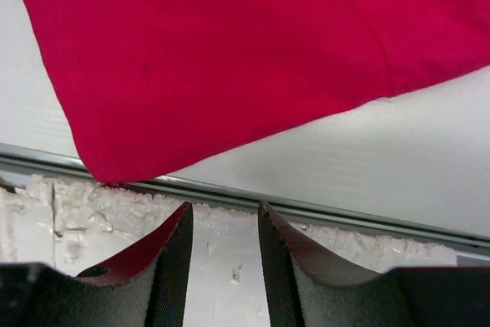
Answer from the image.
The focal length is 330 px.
Horizontal alignment with the metal strip seen at (331, 214) requires moving which way, left or right? right
